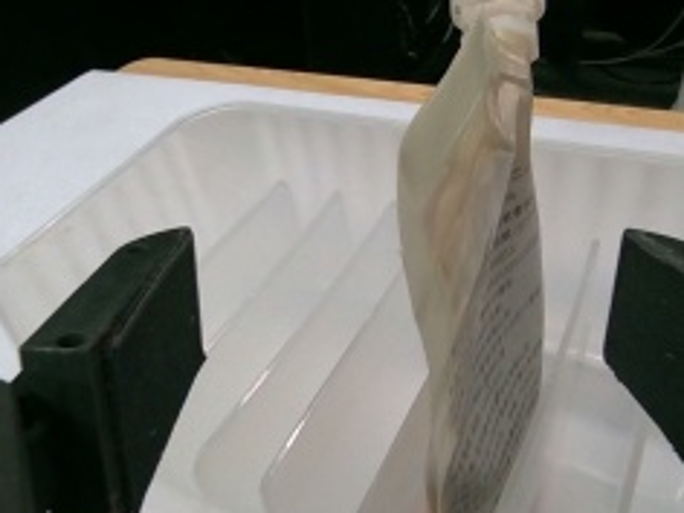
From the lens, the spot at pixel (178, 71) is about 58.6 centimeters away.
Along the camera's viewing axis, the spot at pixel (146, 447) is 7.7 centimeters out.
From the camera, the spot at pixel (18, 42) is more distant than the spot at pixel (59, 128) by 67.5 centimeters.
Of the spot at pixel (123, 181) and the spot at pixel (163, 314), the camera is farther from the spot at pixel (123, 181).
In the real scene, the spot at pixel (178, 71) and the spot at pixel (282, 421) are separated by 43.8 centimeters, point to point.
The Euclidean distance from the spot at pixel (123, 181) to the spot at pixel (163, 314) measures 17.5 centimeters.
